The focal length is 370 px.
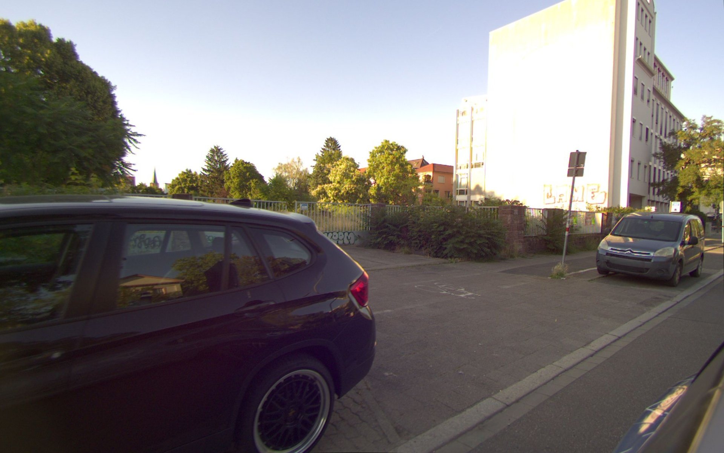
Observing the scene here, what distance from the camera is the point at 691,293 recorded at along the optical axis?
8.16 metres

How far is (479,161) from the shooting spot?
2272 inches

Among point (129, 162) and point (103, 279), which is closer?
point (103, 279)

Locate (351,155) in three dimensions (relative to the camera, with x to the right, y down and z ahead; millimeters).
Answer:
(-1111, -12598, 73721)

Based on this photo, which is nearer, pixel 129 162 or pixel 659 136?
pixel 129 162

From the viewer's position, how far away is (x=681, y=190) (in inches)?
1379

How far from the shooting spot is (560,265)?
32.4 ft

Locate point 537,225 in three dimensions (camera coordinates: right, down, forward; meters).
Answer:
(7.22, 0.12, 15.02)

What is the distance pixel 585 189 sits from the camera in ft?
113

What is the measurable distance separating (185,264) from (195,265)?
0.46ft

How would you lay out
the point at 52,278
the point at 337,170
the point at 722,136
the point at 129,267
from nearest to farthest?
1. the point at 52,278
2. the point at 129,267
3. the point at 722,136
4. the point at 337,170

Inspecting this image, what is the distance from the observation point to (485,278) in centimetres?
881

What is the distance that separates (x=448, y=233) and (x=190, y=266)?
32.9 feet

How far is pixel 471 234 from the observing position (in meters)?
11.8

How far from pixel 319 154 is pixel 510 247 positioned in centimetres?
6817

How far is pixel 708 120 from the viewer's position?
35137 mm

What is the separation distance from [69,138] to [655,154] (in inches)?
2102

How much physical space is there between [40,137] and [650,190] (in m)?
46.9

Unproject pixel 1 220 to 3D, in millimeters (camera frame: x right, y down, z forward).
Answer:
(-1456, -6, 1532)

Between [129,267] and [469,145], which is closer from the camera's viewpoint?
[129,267]

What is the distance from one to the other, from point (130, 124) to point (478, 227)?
504 inches

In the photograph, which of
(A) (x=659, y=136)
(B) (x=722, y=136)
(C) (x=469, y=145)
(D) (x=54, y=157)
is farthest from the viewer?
(C) (x=469, y=145)

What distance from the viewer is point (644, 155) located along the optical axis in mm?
35776
